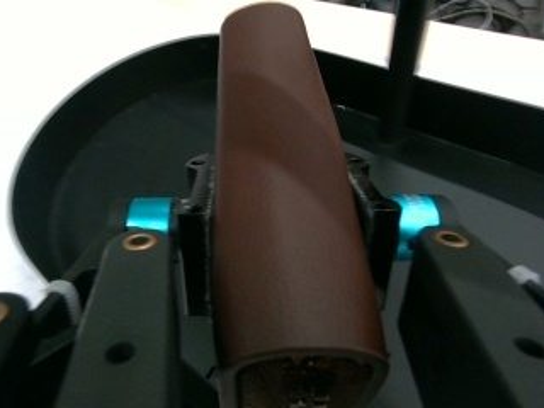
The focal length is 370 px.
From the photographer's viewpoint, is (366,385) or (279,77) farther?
(279,77)

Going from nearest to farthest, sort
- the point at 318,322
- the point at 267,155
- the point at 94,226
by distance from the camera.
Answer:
the point at 318,322 → the point at 267,155 → the point at 94,226

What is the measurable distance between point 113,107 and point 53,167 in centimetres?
5.0

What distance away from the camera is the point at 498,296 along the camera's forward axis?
63mm

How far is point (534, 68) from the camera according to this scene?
0.20 meters

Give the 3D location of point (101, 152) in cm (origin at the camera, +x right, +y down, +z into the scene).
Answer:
(-9.5, -2.9, 19.9)

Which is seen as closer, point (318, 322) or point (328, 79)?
point (318, 322)

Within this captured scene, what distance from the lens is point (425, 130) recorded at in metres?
0.17

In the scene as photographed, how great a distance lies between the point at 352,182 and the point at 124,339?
67 millimetres

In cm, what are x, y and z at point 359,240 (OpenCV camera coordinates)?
(1.9, 0.8, 8.3)

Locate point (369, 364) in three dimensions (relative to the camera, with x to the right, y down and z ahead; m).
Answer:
(0.018, 0.030, 0.070)

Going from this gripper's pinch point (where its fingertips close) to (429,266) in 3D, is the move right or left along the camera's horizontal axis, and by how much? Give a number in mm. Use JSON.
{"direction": "right", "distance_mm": 30}

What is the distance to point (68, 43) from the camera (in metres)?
0.28

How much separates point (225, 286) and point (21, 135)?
0.722ft

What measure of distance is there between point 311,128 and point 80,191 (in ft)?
0.47

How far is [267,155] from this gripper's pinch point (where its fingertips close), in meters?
0.03

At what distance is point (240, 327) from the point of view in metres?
0.07

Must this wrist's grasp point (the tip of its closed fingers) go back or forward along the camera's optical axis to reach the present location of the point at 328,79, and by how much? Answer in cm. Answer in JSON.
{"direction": "forward", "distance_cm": 7.5}

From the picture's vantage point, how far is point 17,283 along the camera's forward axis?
15.9 centimetres

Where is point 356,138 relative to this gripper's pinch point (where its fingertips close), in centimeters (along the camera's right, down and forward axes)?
(4.0, -3.8, 6.7)

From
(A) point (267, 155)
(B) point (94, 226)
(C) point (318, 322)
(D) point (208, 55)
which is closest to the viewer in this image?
(C) point (318, 322)

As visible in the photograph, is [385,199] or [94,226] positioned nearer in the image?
[385,199]

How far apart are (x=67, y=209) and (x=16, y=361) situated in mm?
145

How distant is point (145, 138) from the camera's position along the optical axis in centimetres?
20.1

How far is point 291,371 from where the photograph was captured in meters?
0.08

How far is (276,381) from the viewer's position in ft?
0.26
